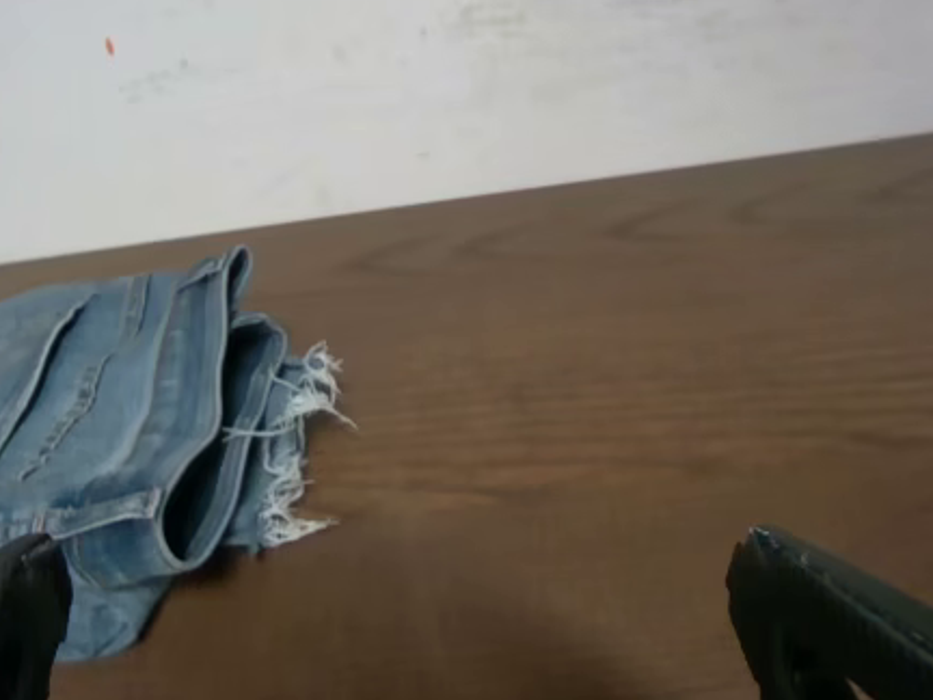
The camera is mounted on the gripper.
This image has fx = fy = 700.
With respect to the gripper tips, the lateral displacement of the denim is 145 mm to the left.
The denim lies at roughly 325 mm from the camera.
